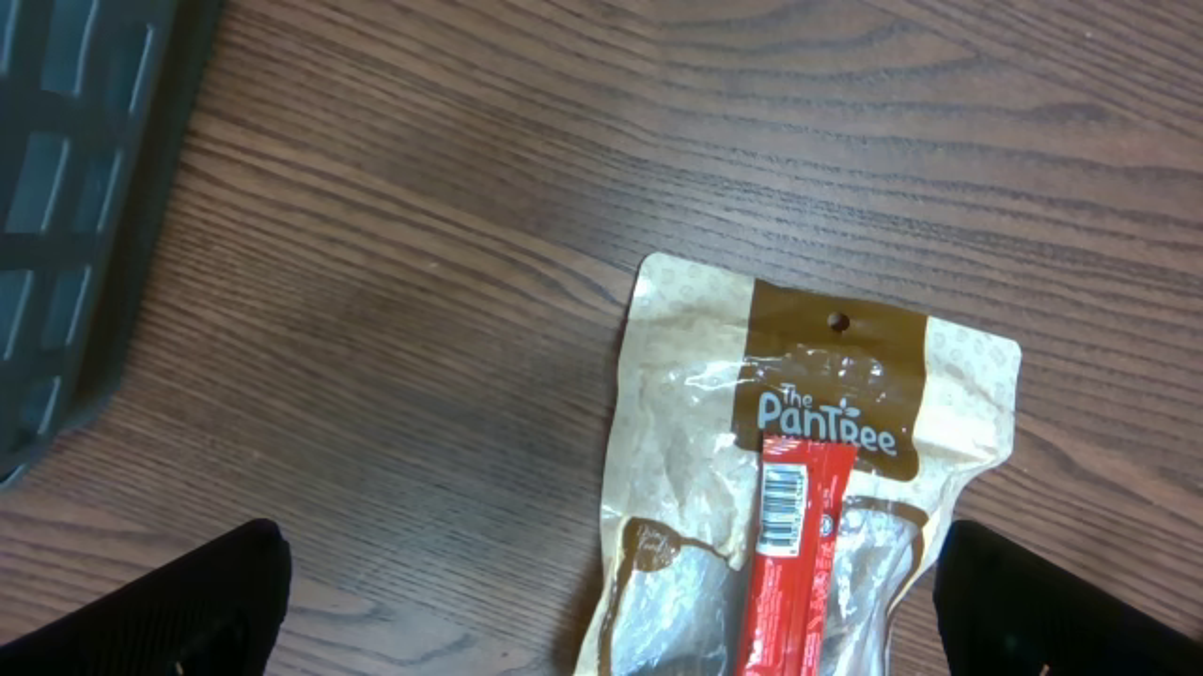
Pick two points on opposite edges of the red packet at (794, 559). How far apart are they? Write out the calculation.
Actual span: about 2.7 cm
Opposite edges: (756, 555), (831, 563)
Span in the image = sqrt((831 - 756)^2 + (563 - 555)^2) = 75 px
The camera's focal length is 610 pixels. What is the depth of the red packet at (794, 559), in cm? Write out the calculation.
Depth = focal length * actual span / span in the image = 610 * 2.7 / 75 = 22.0 cm
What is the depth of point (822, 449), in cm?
21.4
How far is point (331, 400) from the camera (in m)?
0.237
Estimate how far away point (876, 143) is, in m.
0.229
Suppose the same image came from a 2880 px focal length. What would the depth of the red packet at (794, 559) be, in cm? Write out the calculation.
Depth = focal length * actual span / span in the image = 2880 * 2.7 / 75 = 103.7 cm
